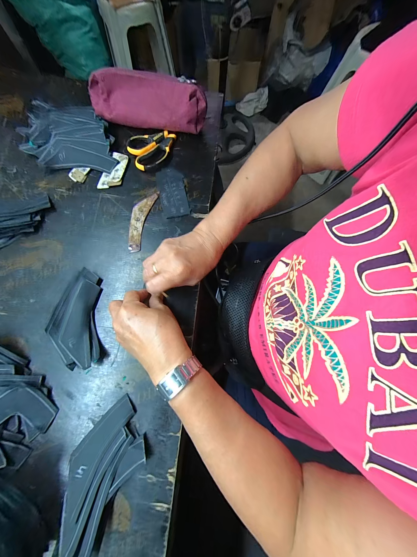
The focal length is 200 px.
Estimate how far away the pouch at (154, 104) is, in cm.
40.2
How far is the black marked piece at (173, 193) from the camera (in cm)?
38.7
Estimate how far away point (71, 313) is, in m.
0.294
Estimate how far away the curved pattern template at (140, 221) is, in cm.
36.7
